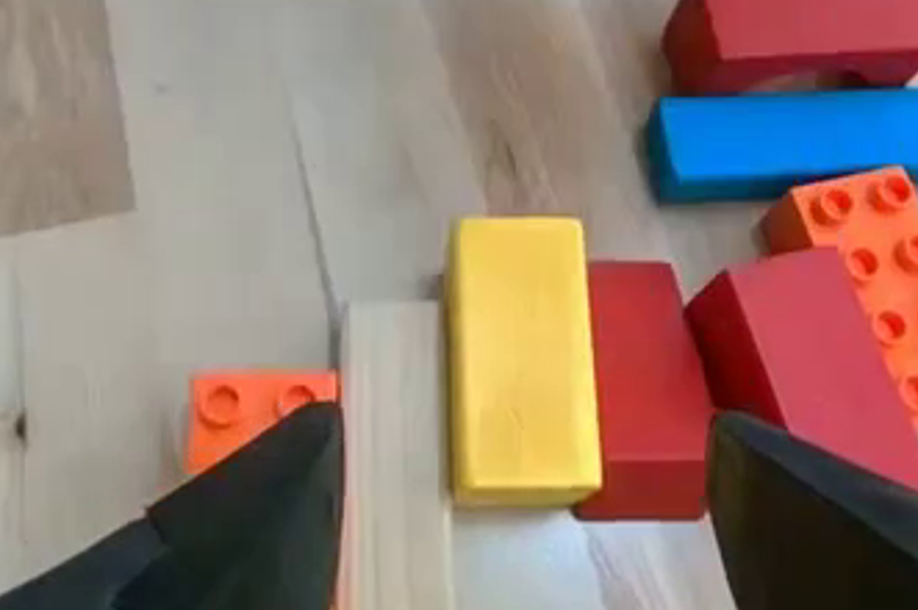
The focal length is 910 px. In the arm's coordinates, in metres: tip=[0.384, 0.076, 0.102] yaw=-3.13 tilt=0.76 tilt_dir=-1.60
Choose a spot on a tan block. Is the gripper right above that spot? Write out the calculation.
Tan block: at (395, 467)
Spot straight below the gripper: (478, 553)
Error right in the image ~ -0.019 m
Error up in the image ~ 0.016 m
Image right, in the arm's axes = (cos(yaw), sin(yaw)) = (cos(-3.13), sin(-3.13)) = (-1.000, -0.012)
Image up, in the arm's axes = (-sin(yaw), cos(yaw)) = (0.012, -1.000)
Move = error right * image right + error up * image up = -0.019 * (-1.000, -0.012) + 0.016 * (0.012, -1.000) = (0.019, -0.016) m
Target = tip + move = (0.384, 0.076) + (0.019, -0.016) = (0.403, 0.060) m
Distance to move = sqrt(0.019**2 + (-0.016)**2) = 0.025 m
Lined up (within 0.02 m)? 0.025 >= 0.02, so no
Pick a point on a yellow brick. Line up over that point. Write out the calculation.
Yellow brick: at (520, 353)
Spot straight below the gripper: (478, 553)
Error right in the image ~ 0.007 m
Error up in the image ~ 0.038 m
Image right, in the arm's axes = (cos(yaw), sin(yaw)) = (cos(-3.13), sin(-3.13)) = (-1.000, -0.012)
Image up, in the arm's axes = (-sin(yaw), cos(yaw)) = (0.012, -1.000)
Move = error right * image right + error up * image up = 0.007 * (-1.000, -0.012) + 0.038 * (0.012, -1.000) = (-0.007, -0.038) m
Target = tip + move = (0.384, 0.076) + (-0.007, -0.038) = (0.377, 0.038) m
Distance to move = sqrt((-0.007)**2 + (-0.038)**2) = 0.039 m
Lined up already (within 0.02 m)? 0.039 >= 0.02, so no
